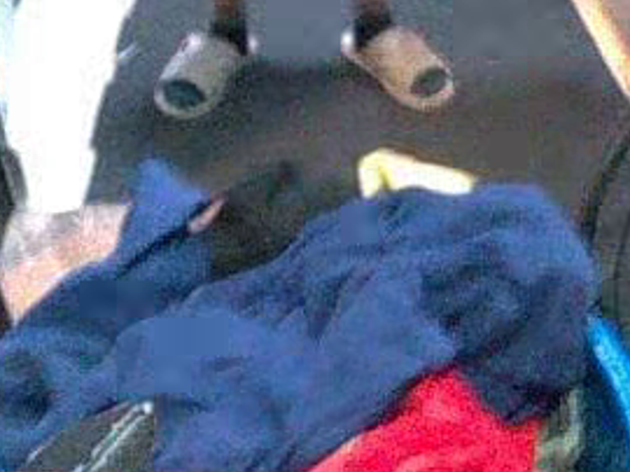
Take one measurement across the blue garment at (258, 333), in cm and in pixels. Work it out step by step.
Actual size ≈ 25.8 cm
Endpoints: (23, 321), (585, 351)
Size in the image = √((585 − 23)² + (351 − 321)²) = 563 px
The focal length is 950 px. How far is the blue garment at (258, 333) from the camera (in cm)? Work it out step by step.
Distance = focal length × actual size ÷ size in the image = 950 × 25.8 ÷ 563 = 43.5 cm
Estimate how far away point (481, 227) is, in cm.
46.3
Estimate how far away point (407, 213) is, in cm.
47.6
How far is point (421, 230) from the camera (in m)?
0.464
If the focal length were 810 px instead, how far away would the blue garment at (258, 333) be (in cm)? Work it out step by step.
Distance = focal length × actual size ÷ size in the image = 810 × 25.8 ÷ 563 = 37.1 cm
